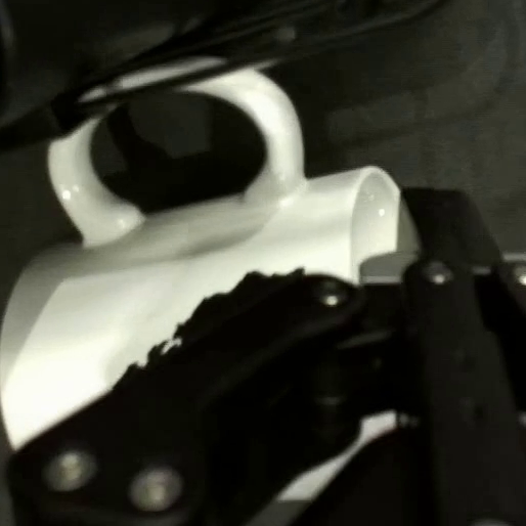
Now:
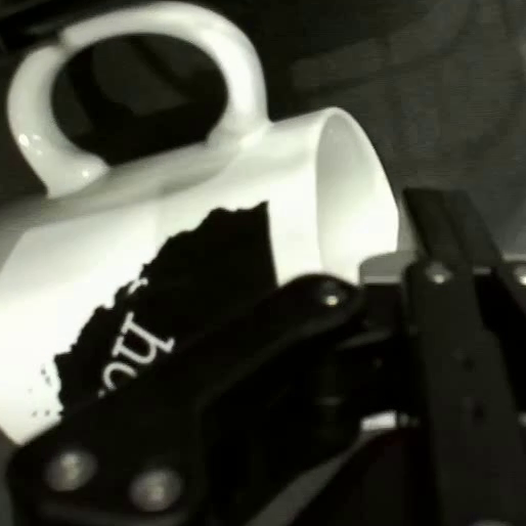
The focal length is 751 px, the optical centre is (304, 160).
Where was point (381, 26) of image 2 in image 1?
[418, 79]
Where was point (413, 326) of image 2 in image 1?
on the gripper
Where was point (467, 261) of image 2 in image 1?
on the gripper
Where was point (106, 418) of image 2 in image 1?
on the gripper
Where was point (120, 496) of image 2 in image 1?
on the gripper
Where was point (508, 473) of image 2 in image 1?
on the gripper
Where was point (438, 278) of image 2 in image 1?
on the gripper
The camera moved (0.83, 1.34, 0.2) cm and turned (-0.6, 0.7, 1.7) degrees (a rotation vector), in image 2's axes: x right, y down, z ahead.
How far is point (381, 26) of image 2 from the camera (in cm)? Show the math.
Same point in image 1: (418, 79)
Lens distortion: small
Without the rotation = (418, 79) rotated by (0.6, -0.7, -1.7) degrees = (406, 68)
Parallax in y = 68 - 26 = 42 px
Pixels from centre = 68 - 160 = -92 px
Depth = (focal length * move down - pixels from centre * move ahead) / parallax = (751 * 1.34 - (-92) * 0.2) / 42 = (1006.34 - (-18.4)) / 42 = 1024.74 / 42 = 24.4 cm
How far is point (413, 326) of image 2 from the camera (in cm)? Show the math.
Same point in image 1: it moves with the camera, so can't triangulate
Depth ≈ 10.6 cm
